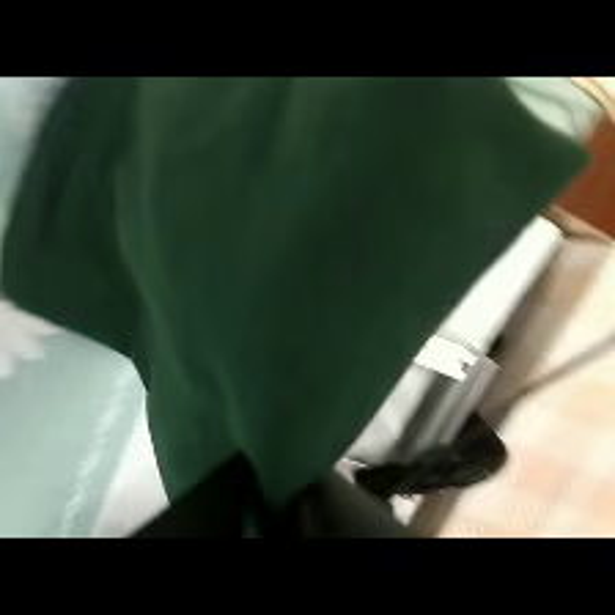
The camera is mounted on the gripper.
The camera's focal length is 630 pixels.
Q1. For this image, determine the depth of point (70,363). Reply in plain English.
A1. That's 439 mm.

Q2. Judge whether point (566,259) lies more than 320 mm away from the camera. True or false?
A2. true

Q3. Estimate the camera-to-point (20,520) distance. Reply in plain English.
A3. 458 mm, roughly.

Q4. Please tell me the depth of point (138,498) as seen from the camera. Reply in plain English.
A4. 465 mm or so.

